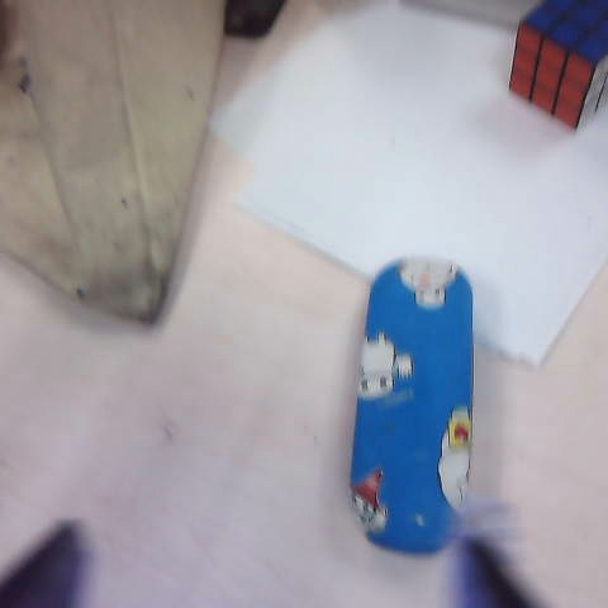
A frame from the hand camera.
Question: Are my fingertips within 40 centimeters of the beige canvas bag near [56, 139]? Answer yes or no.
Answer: yes

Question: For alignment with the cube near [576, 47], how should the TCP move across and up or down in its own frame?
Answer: right 15.5 centimeters / up 3.1 centimeters

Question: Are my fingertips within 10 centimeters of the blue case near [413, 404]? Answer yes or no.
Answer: no

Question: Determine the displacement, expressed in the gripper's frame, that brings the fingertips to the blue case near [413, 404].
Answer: right 5.3 centimeters / down 12.1 centimeters / forward 16.7 centimeters

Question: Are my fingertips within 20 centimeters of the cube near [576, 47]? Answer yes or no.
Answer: no

